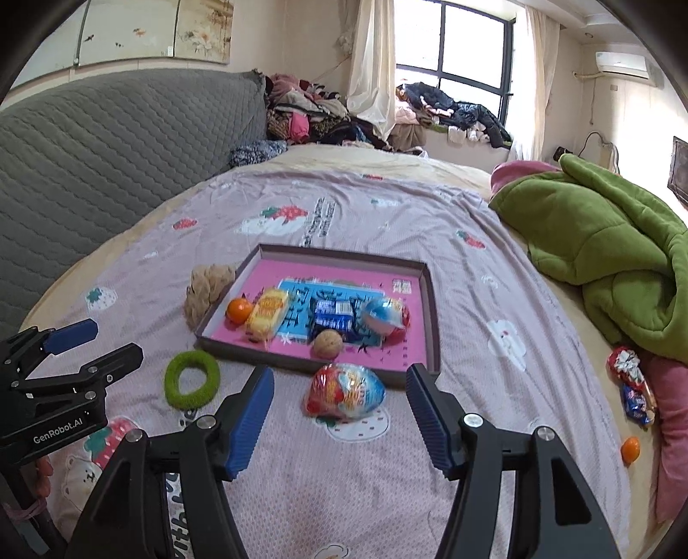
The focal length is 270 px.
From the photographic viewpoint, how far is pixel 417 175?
101.5 centimetres

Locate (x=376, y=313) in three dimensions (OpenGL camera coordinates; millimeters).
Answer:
(41, -15, -307)

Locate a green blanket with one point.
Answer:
[602,254]

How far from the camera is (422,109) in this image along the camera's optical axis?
6.885 feet

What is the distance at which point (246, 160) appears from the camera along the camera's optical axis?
1.115 meters

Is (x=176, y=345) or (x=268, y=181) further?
(x=268, y=181)

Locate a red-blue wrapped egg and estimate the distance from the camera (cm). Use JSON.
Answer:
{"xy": [344, 390], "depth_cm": 23.3}

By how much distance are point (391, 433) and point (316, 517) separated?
0.114 m

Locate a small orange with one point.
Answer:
(631,449)

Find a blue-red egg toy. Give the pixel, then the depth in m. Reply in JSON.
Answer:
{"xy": [382, 318], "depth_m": 0.306}

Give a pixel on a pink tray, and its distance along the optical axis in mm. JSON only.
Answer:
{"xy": [424, 301], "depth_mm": 391}

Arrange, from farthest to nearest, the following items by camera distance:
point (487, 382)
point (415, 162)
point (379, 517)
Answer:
point (415, 162), point (487, 382), point (379, 517)

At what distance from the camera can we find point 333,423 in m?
0.247

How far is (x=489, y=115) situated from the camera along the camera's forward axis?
80.09 inches

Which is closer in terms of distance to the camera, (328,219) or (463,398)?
(463,398)

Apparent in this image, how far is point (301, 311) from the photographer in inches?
14.68

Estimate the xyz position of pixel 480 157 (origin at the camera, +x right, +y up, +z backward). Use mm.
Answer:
(1472, 1524, -2225)

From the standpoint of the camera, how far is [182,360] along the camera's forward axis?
275 mm

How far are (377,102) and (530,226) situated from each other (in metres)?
2.009

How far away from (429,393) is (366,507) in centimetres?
17.2

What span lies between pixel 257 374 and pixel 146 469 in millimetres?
63

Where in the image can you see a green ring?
[191,379]

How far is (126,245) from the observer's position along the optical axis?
502mm
